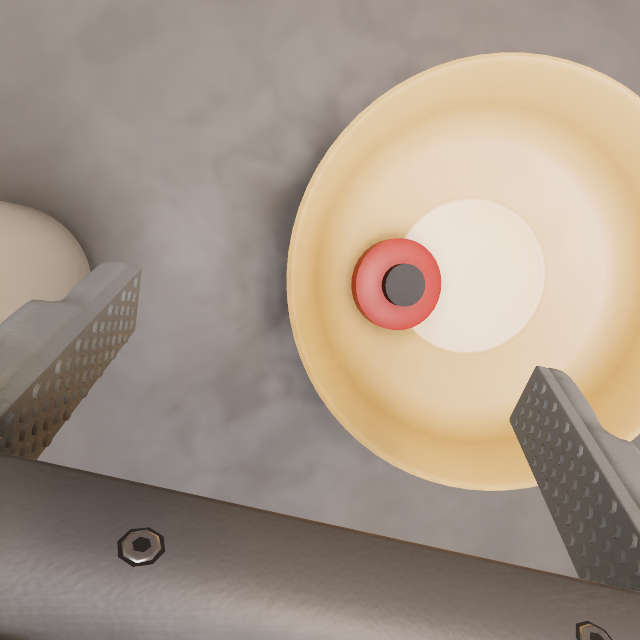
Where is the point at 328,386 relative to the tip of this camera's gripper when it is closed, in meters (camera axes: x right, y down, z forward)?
(-0.001, 0.020, 0.076)

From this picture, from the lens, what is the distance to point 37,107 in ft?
0.849

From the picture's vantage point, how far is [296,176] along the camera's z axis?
0.268 meters

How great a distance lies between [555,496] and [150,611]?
0.106 metres

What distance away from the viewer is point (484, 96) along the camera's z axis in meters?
0.232

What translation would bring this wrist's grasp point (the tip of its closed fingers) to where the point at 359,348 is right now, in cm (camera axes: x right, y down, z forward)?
(1.5, 0.6, 10.9)

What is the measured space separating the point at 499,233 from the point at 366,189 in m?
0.072

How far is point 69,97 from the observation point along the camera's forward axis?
0.259 meters

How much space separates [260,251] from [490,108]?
125 millimetres

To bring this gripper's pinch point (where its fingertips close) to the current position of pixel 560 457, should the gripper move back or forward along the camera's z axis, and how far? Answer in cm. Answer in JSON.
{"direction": "back", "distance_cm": 2.5}

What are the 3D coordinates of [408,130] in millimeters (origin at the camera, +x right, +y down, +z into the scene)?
(39, -84, 241)

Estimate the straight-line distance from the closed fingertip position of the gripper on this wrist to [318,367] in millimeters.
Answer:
76

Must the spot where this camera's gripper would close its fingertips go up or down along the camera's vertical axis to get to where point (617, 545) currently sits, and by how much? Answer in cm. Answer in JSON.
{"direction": "down", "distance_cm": 3.5}

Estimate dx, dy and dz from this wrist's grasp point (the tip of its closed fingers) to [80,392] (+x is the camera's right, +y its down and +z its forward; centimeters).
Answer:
(-5.6, 0.8, -3.5)

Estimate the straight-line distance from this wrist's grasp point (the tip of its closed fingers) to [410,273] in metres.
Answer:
0.110

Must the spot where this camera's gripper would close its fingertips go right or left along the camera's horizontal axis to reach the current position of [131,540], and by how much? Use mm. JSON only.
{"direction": "left", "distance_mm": 24}

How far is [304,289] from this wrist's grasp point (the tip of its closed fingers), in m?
0.080

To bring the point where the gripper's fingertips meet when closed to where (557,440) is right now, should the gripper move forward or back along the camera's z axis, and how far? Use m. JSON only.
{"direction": "back", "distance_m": 0.022}

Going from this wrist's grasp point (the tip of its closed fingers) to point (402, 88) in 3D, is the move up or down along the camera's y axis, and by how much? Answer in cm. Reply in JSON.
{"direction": "up", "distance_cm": 9.8}

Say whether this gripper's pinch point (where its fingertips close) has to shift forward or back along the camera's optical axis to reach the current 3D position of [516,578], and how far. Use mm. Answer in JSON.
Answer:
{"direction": "back", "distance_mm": 88}
